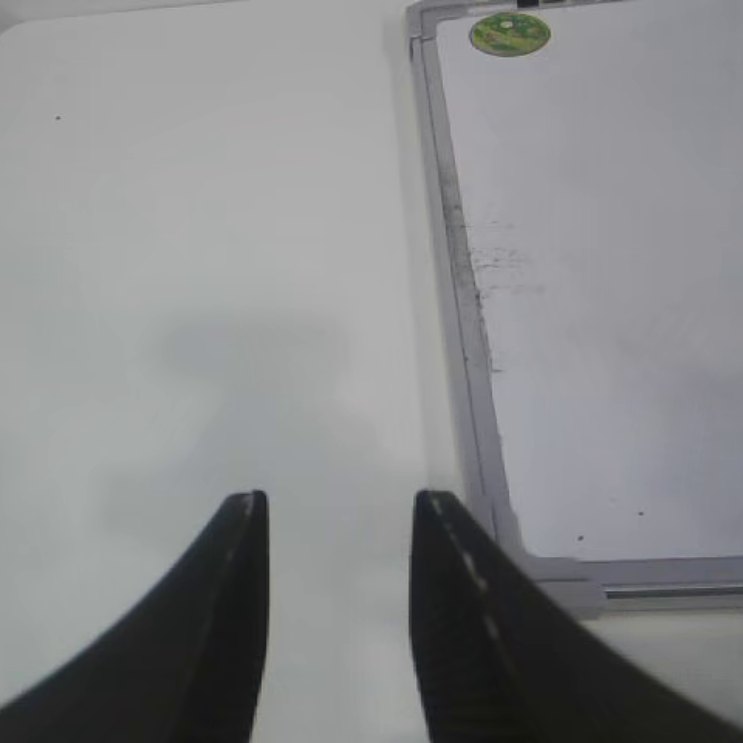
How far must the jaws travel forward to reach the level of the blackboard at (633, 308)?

about 26.2cm

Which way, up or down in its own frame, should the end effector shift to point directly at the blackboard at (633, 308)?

down

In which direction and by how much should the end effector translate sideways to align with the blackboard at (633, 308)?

14.8cm to the right

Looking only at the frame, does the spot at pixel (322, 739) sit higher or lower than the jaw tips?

lower

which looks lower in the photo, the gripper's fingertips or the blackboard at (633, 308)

the gripper's fingertips

